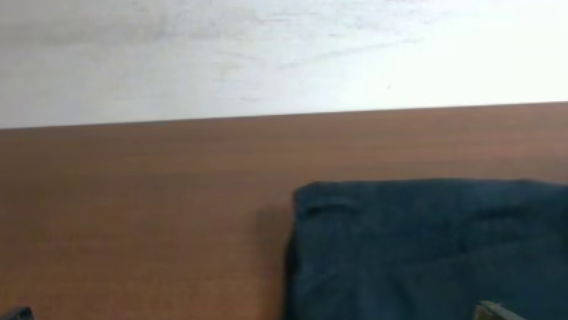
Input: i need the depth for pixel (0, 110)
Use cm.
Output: 62 cm.
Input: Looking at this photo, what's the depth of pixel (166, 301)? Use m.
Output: 0.33 m.
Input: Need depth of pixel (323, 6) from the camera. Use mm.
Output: 564 mm.
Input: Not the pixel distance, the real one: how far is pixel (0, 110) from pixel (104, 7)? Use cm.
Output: 23 cm.
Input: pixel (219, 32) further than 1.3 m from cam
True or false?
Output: False.
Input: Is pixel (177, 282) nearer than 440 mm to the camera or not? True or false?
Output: True.
